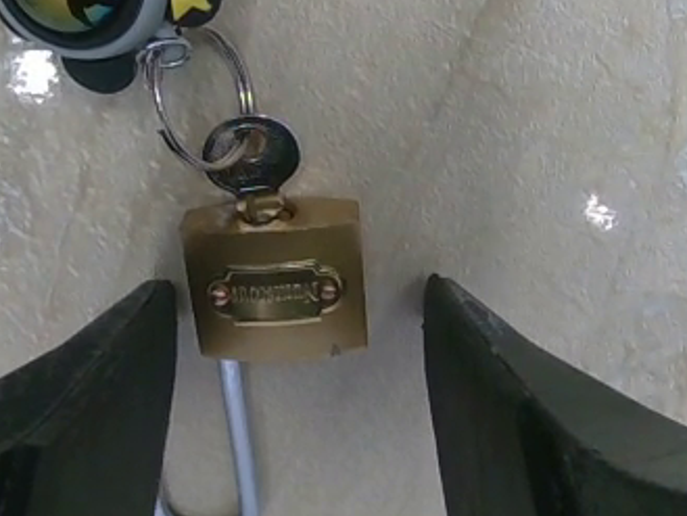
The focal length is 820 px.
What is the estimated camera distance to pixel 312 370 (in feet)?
0.528

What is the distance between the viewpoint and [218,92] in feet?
0.436

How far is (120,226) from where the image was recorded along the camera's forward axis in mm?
144

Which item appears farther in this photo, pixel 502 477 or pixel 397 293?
pixel 397 293

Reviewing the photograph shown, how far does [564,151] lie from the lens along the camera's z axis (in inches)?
5.53

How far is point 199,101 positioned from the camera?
0.133 metres

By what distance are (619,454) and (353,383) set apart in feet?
0.302

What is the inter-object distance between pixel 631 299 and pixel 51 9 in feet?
0.369

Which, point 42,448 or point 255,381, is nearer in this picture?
point 42,448

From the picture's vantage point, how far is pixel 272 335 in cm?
13.9

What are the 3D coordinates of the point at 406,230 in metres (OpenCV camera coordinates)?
(0.011, -0.005, 0.147)

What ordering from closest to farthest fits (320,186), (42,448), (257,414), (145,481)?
1. (42,448)
2. (145,481)
3. (320,186)
4. (257,414)

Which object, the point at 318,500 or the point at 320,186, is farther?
the point at 318,500

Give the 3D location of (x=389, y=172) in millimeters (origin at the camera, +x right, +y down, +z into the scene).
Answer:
(8, -15, 141)

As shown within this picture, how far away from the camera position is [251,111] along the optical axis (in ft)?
0.440

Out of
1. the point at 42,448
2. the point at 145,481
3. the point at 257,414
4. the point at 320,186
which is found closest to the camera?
the point at 42,448

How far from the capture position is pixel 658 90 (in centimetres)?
13.6

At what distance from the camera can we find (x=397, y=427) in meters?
0.168

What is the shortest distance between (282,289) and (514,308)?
1.82 inches

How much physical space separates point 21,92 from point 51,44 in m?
0.026

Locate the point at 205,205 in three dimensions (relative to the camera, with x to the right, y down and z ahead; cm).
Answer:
(-2.4, -0.9, 14.2)

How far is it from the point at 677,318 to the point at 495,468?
81mm
